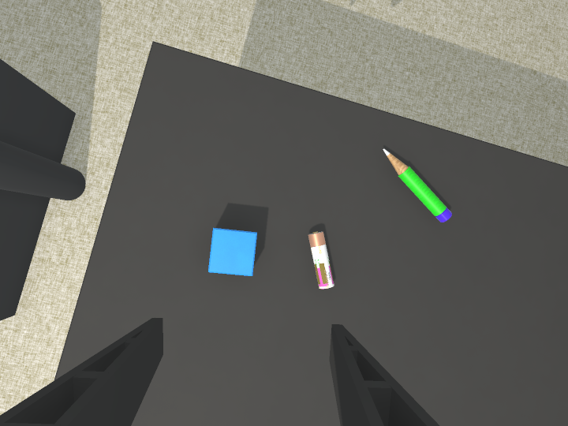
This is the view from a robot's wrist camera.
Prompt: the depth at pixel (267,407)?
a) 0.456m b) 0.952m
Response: a)

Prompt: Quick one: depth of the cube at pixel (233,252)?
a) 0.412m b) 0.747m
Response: a)

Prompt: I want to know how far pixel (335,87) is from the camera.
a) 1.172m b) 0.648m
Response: a)

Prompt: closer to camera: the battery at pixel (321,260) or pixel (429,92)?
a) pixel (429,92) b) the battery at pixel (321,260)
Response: b)

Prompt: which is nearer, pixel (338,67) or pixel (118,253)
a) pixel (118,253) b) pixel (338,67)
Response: a)

